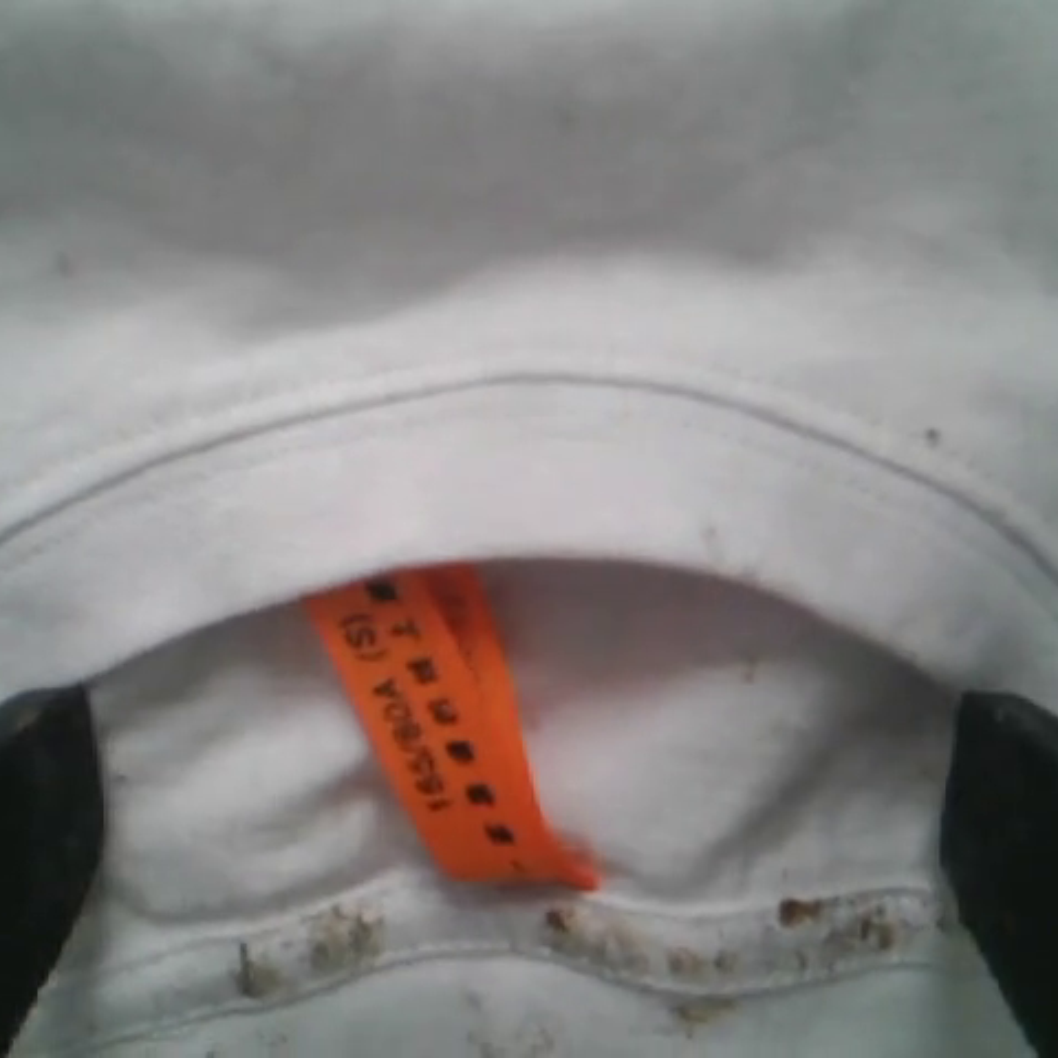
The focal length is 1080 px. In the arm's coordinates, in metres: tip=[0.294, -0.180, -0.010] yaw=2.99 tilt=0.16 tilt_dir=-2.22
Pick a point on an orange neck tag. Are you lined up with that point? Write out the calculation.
Orange neck tag: at (444, 717)
Where the gripper would land: (532, 763)
Offset right in the image ≈ -0.010 m
Offset up in the image ≈ 0.006 m
Image right, in the arm's axes = (cos(yaw), sin(yaw)) = (cos(2.99), sin(2.99)) = (-0.989, 0.151)
Image up, in the arm's axes = (-sin(yaw), cos(yaw)) = (-0.151, -0.989)
Move = offset right × image right + offset up × image up = -0.010 × (-0.989, 0.151) + 0.006 × (-0.151, -0.989) = (0.009, -0.007) m
New position = tip + move = (0.294, -0.180) + (0.009, -0.007) = (0.303, -0.187) m
Distance to move = √(0.009² + (-0.007)²) = 0.011 m
Lined up (within 0.02 m)? 0.011 < 0.02, so yes
